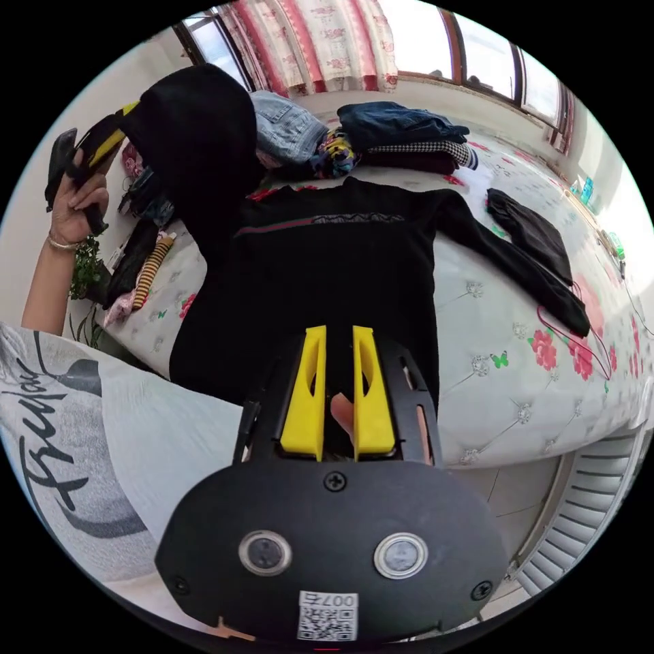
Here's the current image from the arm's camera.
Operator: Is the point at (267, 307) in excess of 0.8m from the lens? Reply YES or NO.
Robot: NO
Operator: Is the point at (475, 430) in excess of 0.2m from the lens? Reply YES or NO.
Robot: YES
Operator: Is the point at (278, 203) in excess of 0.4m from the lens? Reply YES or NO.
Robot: YES
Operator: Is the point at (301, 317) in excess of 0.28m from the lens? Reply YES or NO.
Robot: YES
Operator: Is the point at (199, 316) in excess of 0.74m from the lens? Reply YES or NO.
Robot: NO
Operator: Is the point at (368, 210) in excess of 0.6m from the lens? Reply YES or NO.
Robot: NO
